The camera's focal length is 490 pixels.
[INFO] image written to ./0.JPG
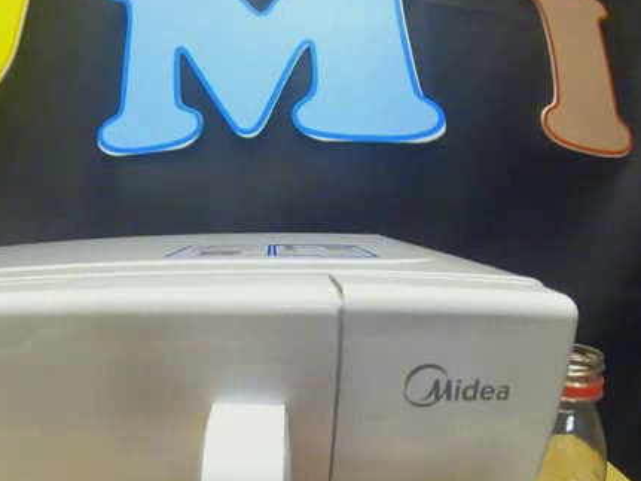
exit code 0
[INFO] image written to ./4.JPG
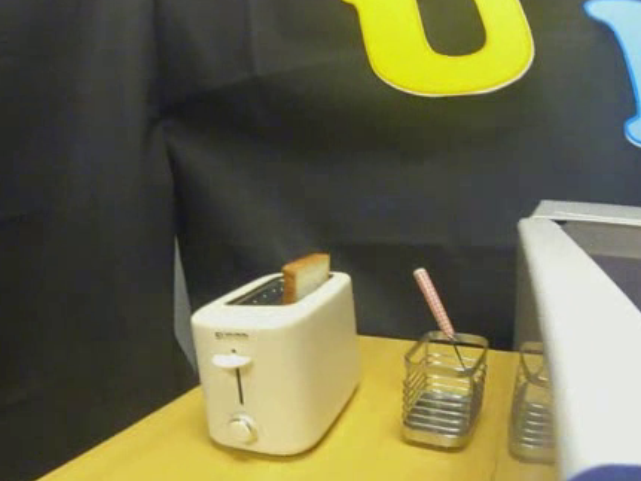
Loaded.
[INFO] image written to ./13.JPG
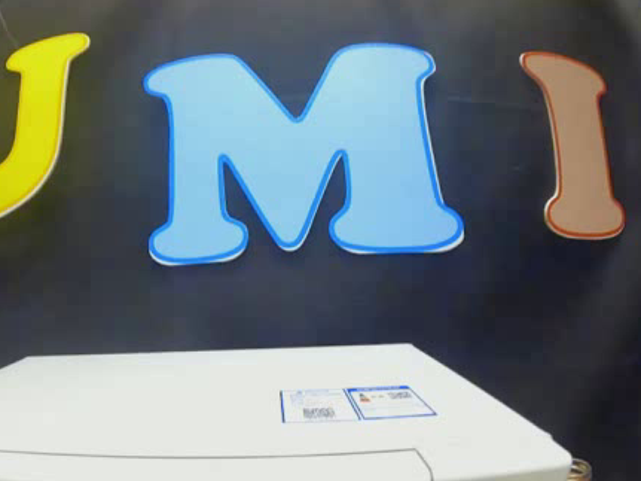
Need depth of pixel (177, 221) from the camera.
54.1 cm
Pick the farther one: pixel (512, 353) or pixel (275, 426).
pixel (512, 353)
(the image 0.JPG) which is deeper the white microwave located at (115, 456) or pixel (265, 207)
pixel (265, 207)
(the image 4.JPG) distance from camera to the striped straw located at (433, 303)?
53.1 cm
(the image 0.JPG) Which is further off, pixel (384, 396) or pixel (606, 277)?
pixel (606, 277)
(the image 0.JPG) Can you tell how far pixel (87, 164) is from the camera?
47.5 cm
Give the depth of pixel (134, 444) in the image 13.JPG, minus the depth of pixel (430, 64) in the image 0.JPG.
-29.4 cm
